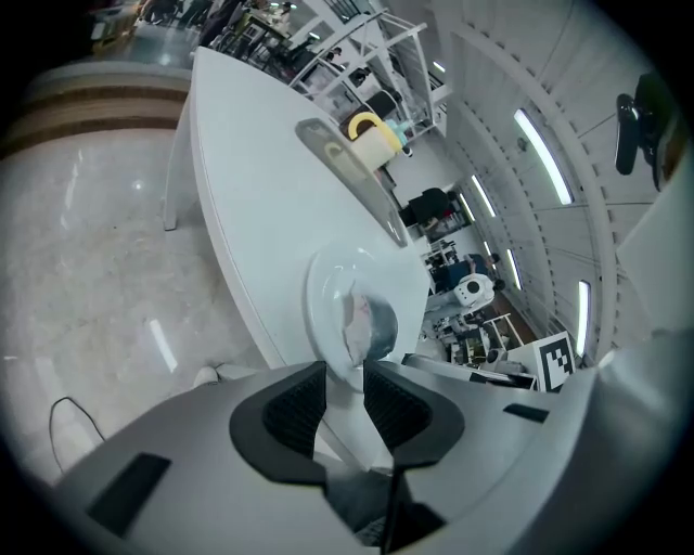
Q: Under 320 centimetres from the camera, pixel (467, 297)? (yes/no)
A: yes
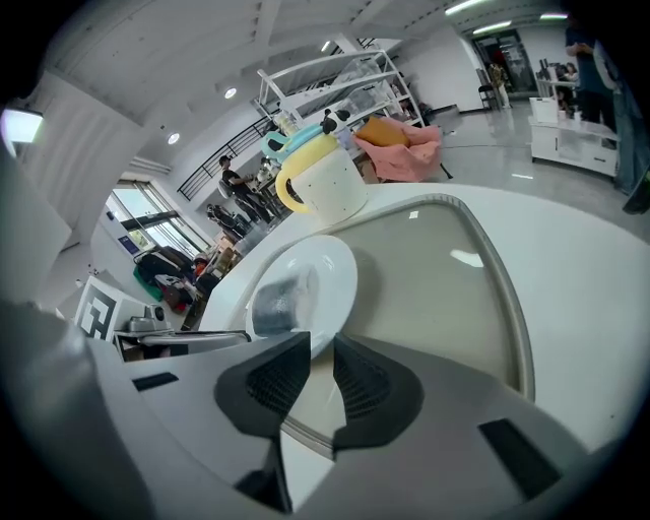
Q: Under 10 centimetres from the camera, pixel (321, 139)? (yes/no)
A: no
